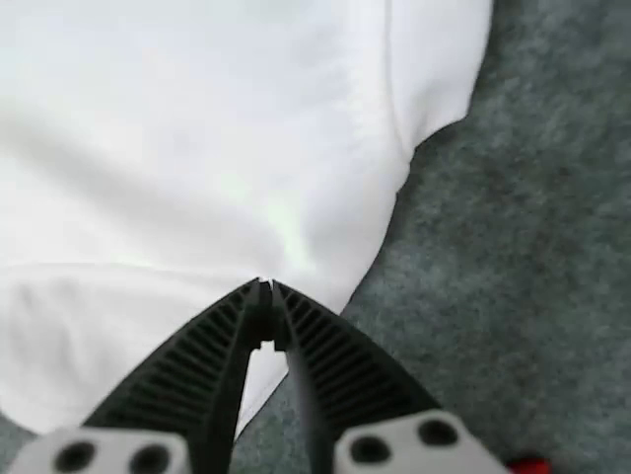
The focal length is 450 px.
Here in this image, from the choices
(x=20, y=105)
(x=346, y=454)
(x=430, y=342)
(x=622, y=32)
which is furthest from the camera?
(x=430, y=342)

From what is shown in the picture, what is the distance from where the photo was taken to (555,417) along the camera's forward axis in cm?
18.2

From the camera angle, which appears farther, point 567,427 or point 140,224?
point 567,427

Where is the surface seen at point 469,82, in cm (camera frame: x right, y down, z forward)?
(4.2, -4.0, 12.0)

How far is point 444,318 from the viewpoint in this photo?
16.1 centimetres

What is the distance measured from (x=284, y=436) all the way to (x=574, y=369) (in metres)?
0.12

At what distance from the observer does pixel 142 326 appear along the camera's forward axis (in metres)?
0.17

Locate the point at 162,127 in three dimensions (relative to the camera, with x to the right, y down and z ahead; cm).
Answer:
(-4.4, -3.1, 13.3)

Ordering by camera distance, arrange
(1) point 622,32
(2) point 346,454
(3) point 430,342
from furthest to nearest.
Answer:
(3) point 430,342 → (1) point 622,32 → (2) point 346,454

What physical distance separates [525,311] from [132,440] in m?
0.13

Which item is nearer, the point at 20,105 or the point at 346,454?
the point at 346,454

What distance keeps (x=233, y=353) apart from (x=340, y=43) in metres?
0.08

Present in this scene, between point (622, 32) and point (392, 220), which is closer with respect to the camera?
point (622, 32)

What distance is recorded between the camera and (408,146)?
0.427 ft

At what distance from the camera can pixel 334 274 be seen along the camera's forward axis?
0.15 m

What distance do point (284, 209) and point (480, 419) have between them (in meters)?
0.12

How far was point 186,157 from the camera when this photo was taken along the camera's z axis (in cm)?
13.7

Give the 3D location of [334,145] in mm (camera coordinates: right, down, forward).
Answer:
(7, -25, 132)

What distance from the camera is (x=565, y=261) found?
0.14 meters

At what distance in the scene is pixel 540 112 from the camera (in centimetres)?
12.2

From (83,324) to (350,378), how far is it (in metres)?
0.13

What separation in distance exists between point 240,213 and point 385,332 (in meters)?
0.07

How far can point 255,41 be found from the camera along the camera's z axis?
0.12m
